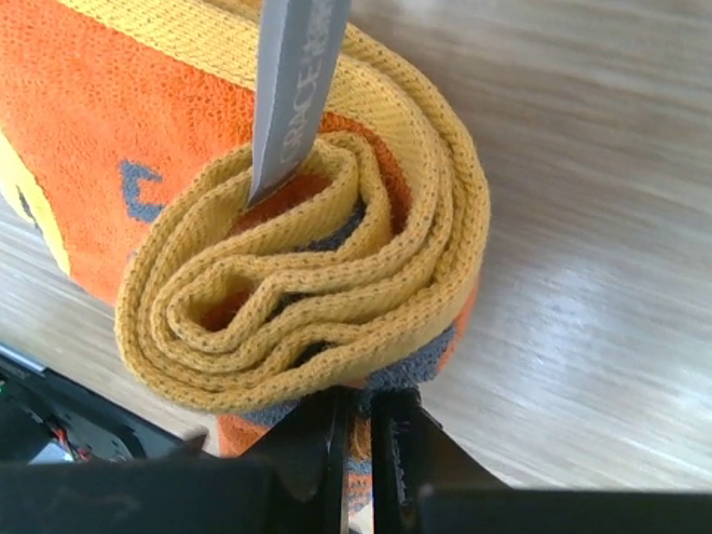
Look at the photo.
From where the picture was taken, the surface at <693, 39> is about 82 mm away.
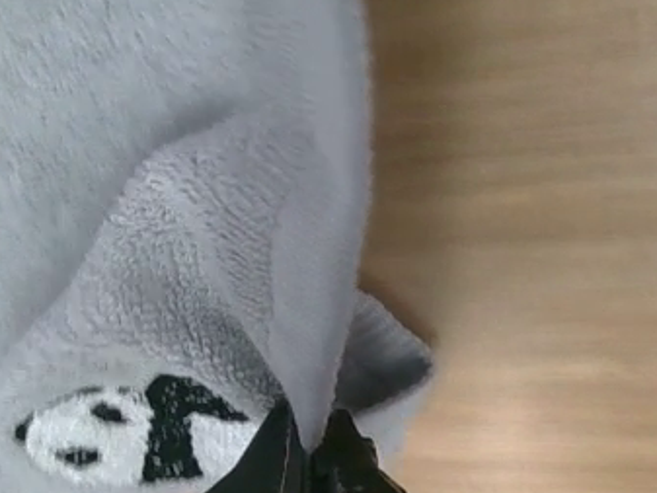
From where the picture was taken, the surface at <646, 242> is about 136 mm away.
